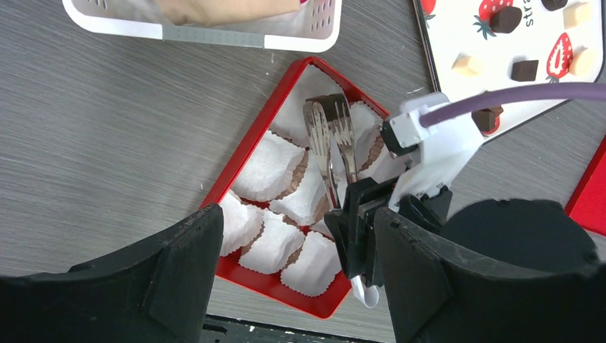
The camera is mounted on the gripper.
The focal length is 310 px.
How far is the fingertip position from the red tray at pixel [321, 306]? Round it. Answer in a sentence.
The gap from the gripper tips to the red tray at pixel [321, 306] is around 29cm.
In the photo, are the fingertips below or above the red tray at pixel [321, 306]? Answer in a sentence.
In the photo, the fingertips are above the red tray at pixel [321, 306].
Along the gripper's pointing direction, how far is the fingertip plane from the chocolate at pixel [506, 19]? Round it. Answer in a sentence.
Projected onto the approach axis, the distance from the fingertips to the chocolate at pixel [506, 19] comes to 31cm.
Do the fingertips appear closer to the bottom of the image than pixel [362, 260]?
No.
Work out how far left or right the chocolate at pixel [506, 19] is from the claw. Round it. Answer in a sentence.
The left/right displacement of the chocolate at pixel [506, 19] relative to the tool tip is 26cm right.
